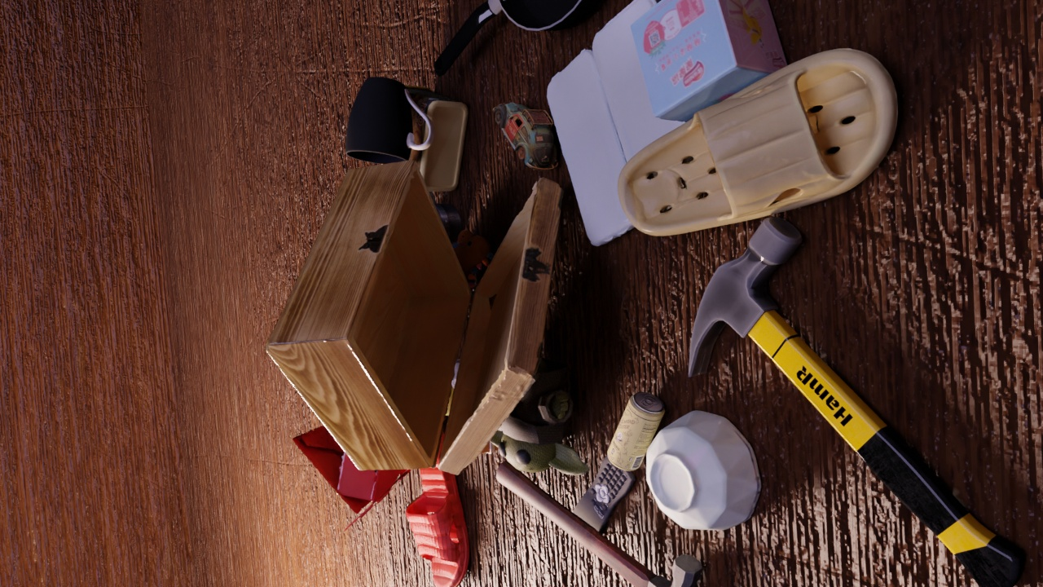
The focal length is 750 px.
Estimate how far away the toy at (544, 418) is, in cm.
90.2
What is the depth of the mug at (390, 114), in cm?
97.7
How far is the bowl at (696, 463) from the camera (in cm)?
72.1
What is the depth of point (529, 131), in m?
0.85
